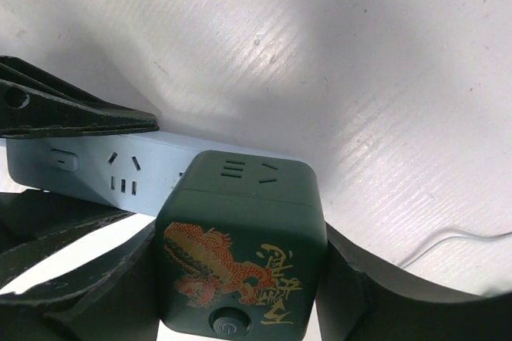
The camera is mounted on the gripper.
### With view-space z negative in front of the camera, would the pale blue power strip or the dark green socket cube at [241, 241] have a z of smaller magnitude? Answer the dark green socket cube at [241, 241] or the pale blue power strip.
the dark green socket cube

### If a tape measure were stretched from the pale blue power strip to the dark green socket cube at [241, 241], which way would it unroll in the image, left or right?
right

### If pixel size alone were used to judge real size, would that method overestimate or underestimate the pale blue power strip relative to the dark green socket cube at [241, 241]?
underestimate

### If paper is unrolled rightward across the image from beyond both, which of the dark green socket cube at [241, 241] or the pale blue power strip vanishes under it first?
the pale blue power strip

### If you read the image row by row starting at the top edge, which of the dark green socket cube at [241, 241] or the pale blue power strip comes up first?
the pale blue power strip

